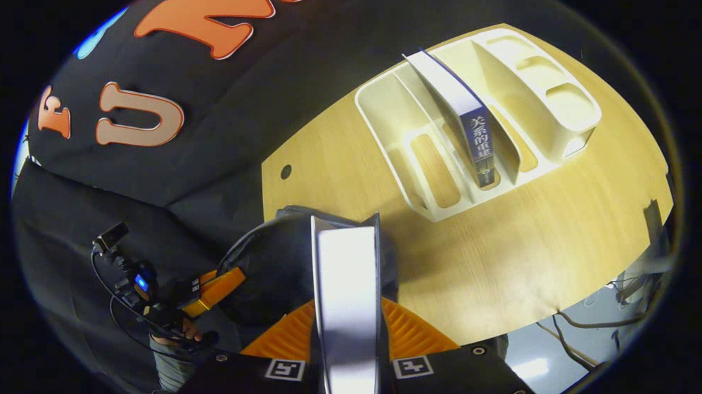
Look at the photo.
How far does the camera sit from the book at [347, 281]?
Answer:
119 mm from the camera.
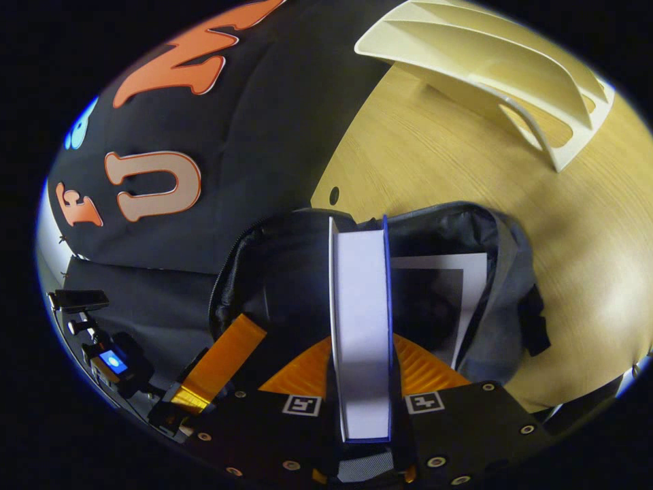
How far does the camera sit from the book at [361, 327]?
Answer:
116 mm from the camera.
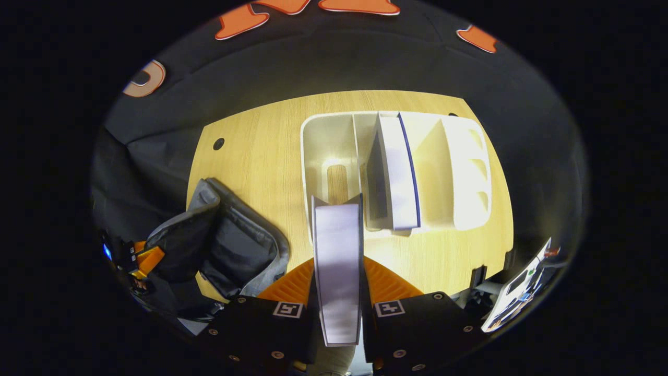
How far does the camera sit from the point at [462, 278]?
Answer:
296 mm from the camera.
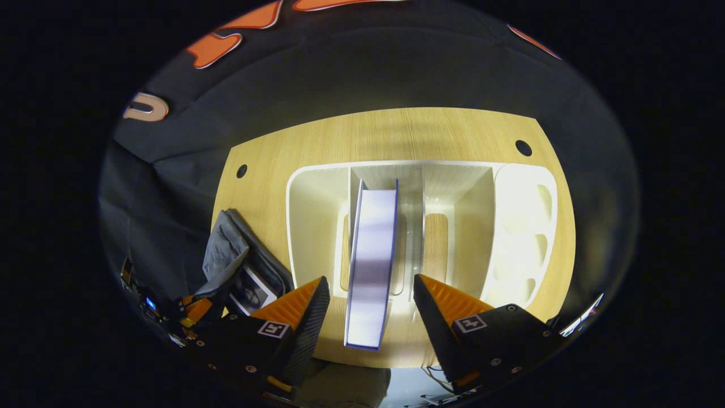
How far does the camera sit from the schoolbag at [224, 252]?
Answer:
378 mm from the camera.
